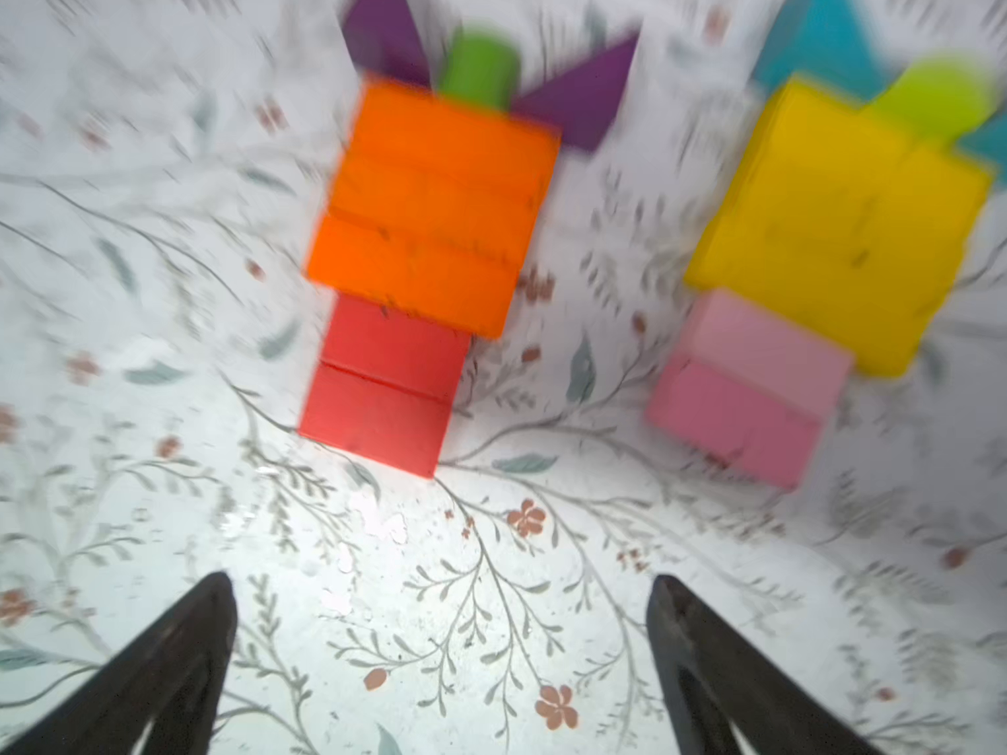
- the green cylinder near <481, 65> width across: 3.3 centimeters
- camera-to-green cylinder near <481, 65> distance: 19.2 centimeters
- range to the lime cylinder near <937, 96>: 17.0 centimeters
